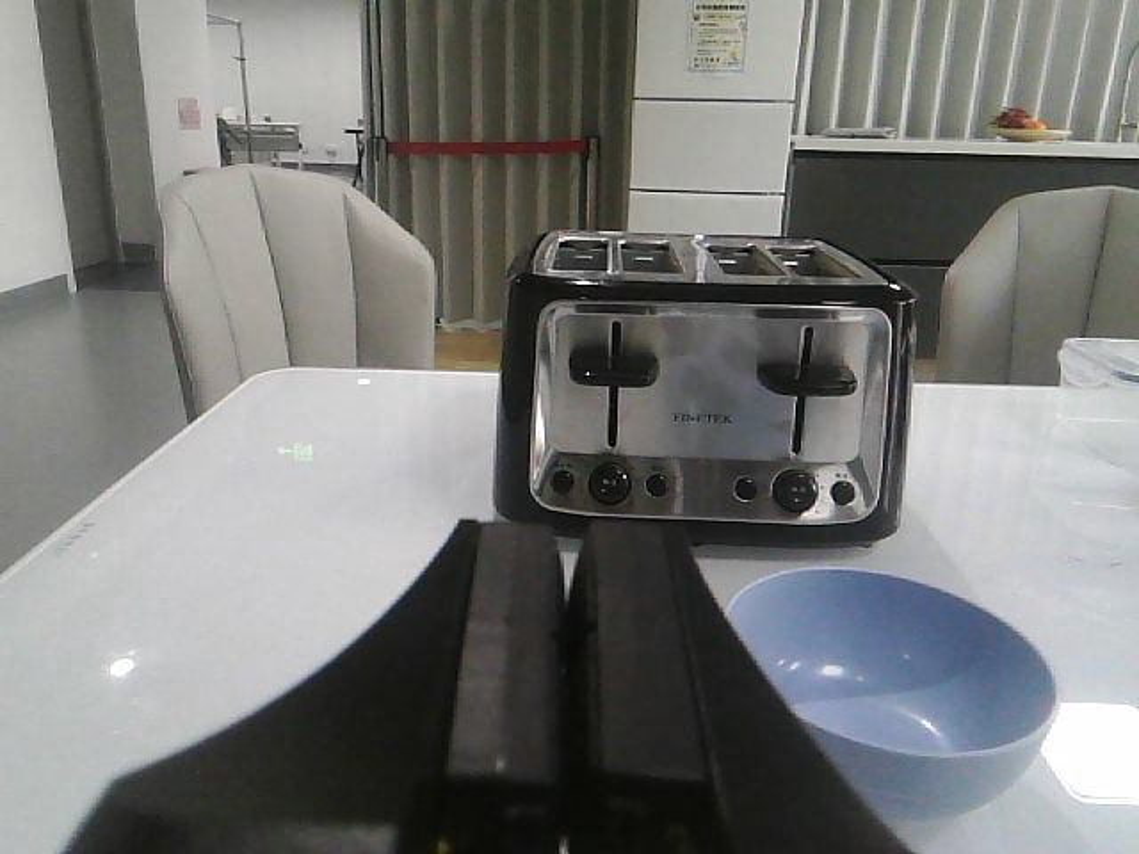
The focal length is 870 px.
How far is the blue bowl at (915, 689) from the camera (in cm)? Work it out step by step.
Real span ≈ 12.8 cm
Edge pixels: (824, 568), (1002, 790)
Span in the image = √((1002 − 824)² + (790 − 568)²) = 285 px
Depth = focal length × real span ÷ span in the image = 870 × 12.8 ÷ 285 = 39.1 cm
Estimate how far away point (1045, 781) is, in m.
0.38
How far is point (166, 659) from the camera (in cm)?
44.3
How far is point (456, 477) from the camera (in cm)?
66.8
